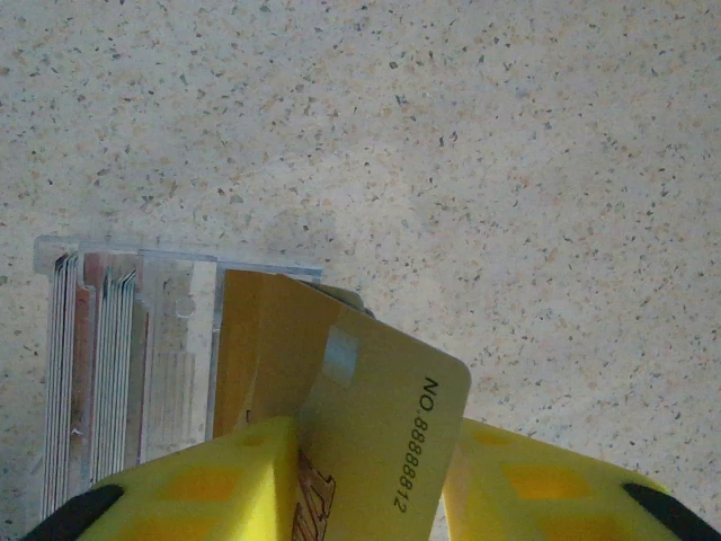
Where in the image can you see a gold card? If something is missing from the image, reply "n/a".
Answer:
column 389, row 423
